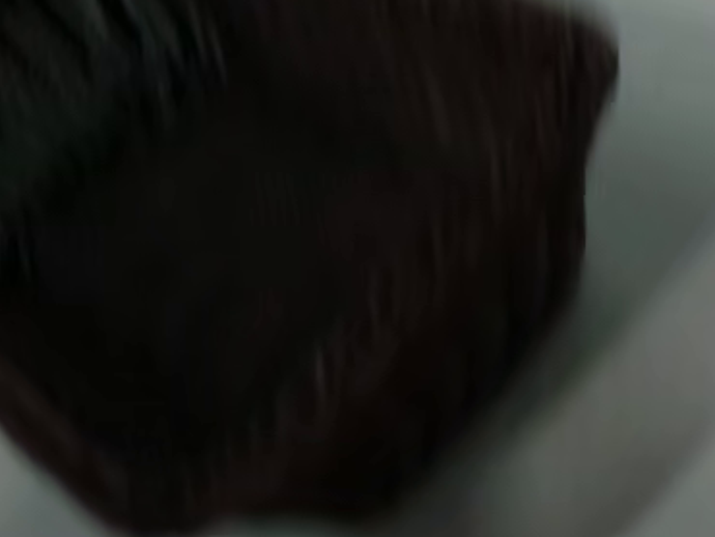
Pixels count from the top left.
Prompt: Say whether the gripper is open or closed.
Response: The gripper can't be made out in this photo, so it isn't possible to tell.

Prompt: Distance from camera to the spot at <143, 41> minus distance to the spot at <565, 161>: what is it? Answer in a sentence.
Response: The spot at <143, 41> sits deeper in the scene than the spot at <565, 161>, by 6.4 inches.

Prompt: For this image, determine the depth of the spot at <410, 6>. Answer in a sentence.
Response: From the viewpoint of this photo, the spot at <410, 6> is 16.0 inches away.

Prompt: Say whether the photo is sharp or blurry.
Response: blurry

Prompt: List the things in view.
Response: a blurry dark object, a pale grey surface

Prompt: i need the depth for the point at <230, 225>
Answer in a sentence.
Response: As far as I can tell, the point at <230, 225> is 18.3 inches from the camera.

